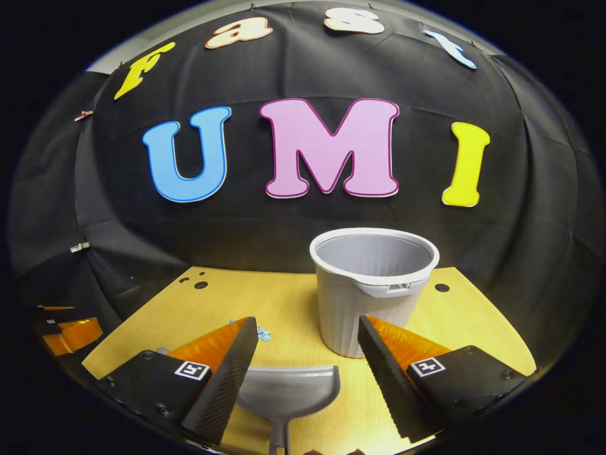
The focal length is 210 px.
Query: For the spot at x=239, y=205 and the garbage bin at x=372, y=287, whose distance to the camera is larger?
Result: the spot at x=239, y=205
Query: Depth comparison between the spot at x=396, y=90 and the spot at x=348, y=292: which is farther?
Result: the spot at x=396, y=90
Query: I need to know which is nearer the camera, the spot at x=196, y=284 or the spot at x=195, y=99.
Result: the spot at x=195, y=99
Query: Which is closer: the spot at x=310, y=169, the spot at x=420, y=237?
Result: the spot at x=420, y=237
